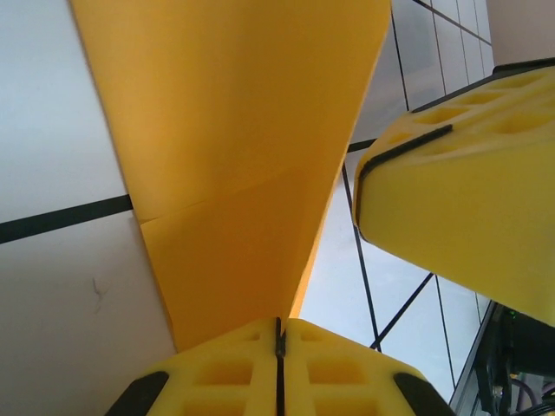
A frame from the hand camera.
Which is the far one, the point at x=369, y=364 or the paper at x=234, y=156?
The paper at x=234, y=156 is further away.
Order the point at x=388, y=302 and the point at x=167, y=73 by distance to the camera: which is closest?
the point at x=167, y=73
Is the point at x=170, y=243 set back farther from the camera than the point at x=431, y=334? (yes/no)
No
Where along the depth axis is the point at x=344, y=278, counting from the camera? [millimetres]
Roughly 159 millimetres.
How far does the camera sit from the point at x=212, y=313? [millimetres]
It's 102 millimetres away.
